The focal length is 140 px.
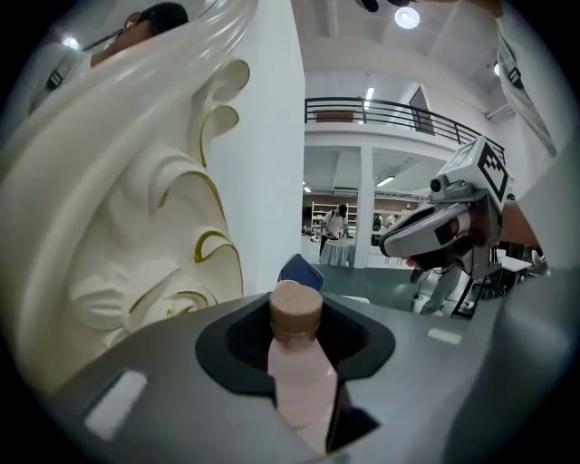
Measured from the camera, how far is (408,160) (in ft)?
7.510

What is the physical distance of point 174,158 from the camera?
6.0cm

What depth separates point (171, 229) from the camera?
0.226 feet

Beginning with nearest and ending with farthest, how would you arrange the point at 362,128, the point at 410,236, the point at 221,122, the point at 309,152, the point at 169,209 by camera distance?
1. the point at 169,209
2. the point at 221,122
3. the point at 410,236
4. the point at 362,128
5. the point at 309,152

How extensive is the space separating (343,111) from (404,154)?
1521 mm

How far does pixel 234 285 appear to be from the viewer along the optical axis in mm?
130

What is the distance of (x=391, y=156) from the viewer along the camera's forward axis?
2.273 meters

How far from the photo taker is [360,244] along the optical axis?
234.3 cm

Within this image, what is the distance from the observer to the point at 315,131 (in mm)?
2252

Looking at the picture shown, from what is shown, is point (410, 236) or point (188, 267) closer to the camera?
point (188, 267)

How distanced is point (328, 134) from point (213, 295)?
293.7 cm

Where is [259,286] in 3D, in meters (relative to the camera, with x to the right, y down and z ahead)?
(-0.074, 0.131, 0.302)

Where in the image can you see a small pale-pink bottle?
(300, 368)

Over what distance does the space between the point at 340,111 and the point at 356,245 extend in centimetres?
277.0

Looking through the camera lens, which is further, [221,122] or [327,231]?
[327,231]

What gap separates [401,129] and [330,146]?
58.68 inches

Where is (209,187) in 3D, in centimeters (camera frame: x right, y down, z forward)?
(-6.2, -3.3, 9.3)

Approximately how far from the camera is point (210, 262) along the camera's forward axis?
0.337 ft
